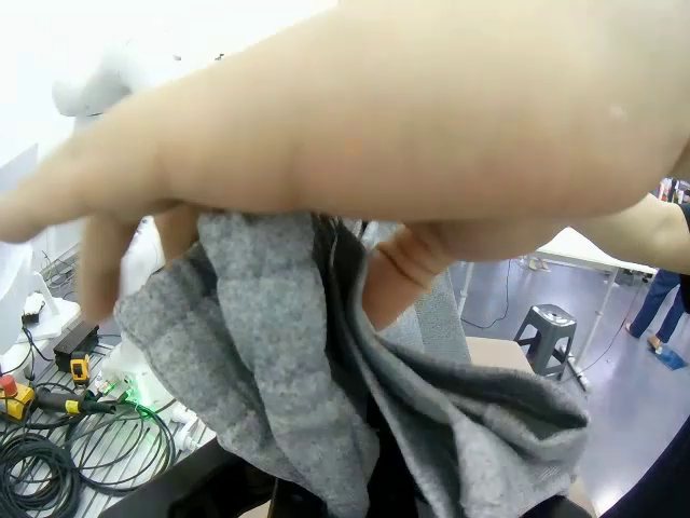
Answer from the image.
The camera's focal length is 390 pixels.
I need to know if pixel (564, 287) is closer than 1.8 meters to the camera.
No.

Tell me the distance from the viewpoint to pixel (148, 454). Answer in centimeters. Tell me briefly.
Pixel (148, 454) is at a depth of 63.1 centimeters.

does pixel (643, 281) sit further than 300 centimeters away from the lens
Yes.

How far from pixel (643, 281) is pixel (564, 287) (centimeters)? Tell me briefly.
The vector from pixel (564, 287) to pixel (643, 281) has a length of 166.3 centimeters.

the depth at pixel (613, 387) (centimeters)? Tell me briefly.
From the viewpoint of this photo, pixel (613, 387) is 208.4 centimeters away.

